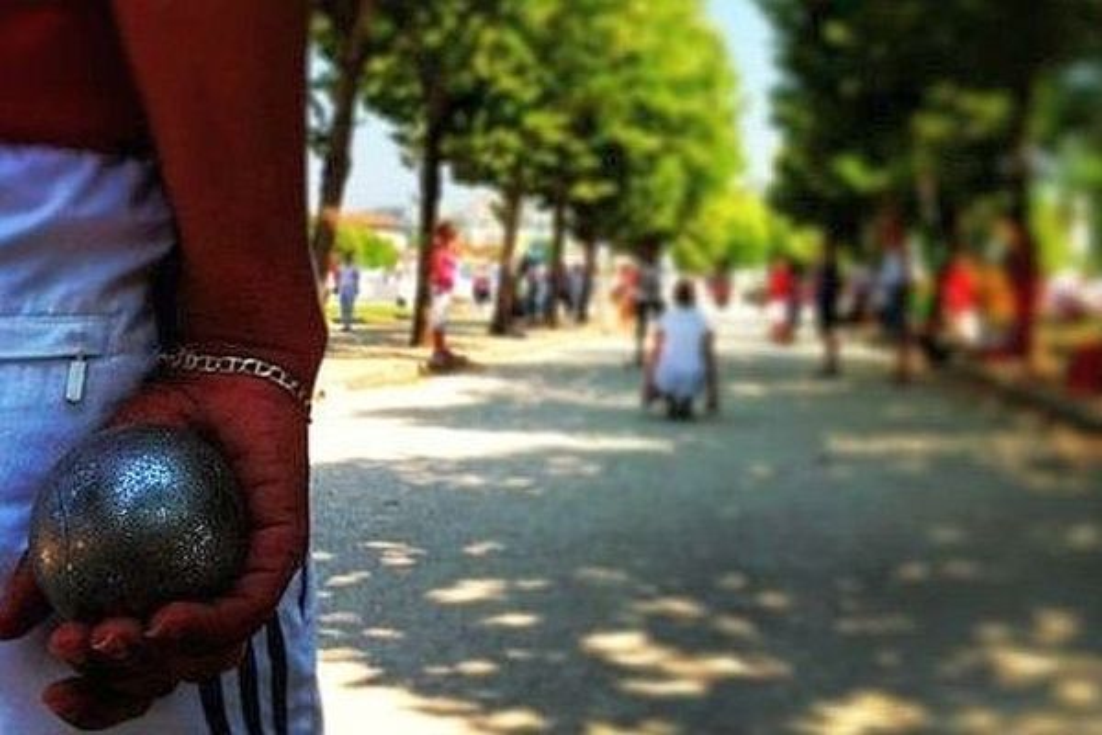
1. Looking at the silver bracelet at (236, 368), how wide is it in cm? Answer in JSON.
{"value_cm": 0.6}
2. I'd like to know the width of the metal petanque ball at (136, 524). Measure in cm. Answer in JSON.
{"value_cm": 7.7}
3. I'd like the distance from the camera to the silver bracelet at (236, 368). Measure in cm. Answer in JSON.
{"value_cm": 96.7}
